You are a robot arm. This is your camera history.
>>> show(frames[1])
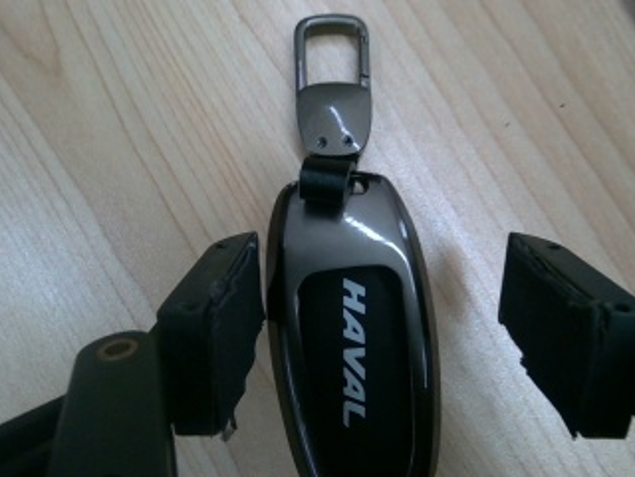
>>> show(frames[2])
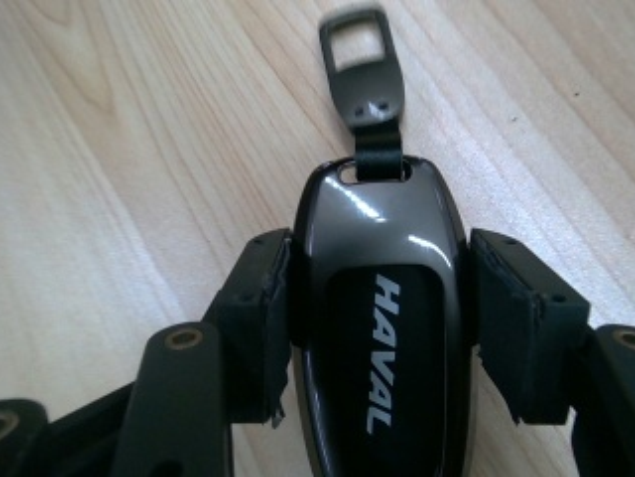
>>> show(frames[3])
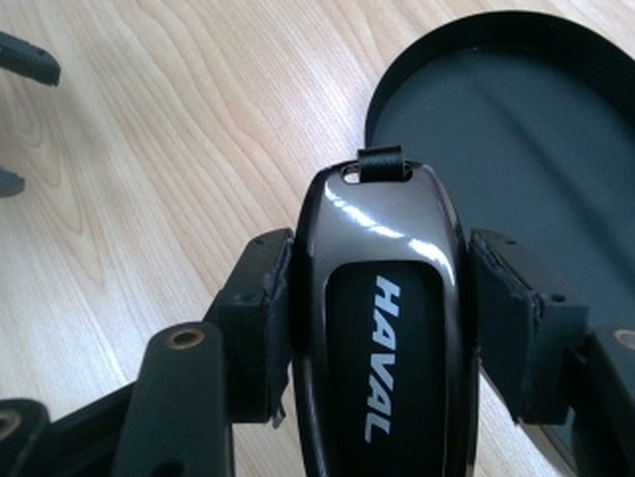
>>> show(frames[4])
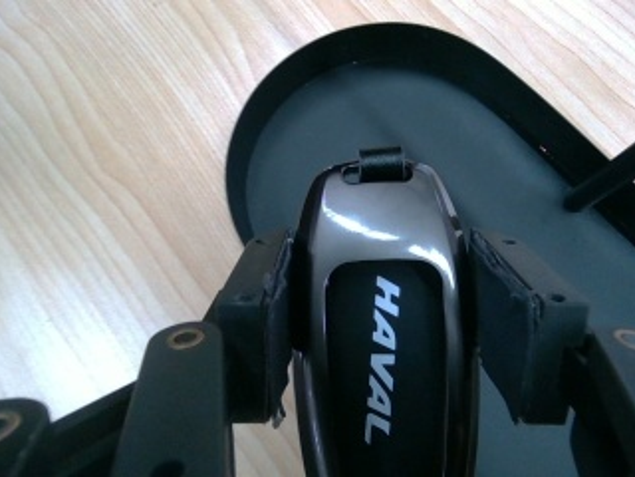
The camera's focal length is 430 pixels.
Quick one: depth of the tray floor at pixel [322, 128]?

0.242 m or so.

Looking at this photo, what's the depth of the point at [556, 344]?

I'd estimate 0.067 m.

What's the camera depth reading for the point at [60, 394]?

About 0.234 m.

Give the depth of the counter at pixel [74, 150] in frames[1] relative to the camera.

0.126 m.

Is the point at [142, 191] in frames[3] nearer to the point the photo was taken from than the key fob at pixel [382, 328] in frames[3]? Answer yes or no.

No

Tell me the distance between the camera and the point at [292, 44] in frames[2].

The point at [292, 44] in frames[2] sits about 0.139 m away.

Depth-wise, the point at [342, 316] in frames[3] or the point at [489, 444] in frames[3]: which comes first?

The point at [342, 316] in frames[3] is nearer.

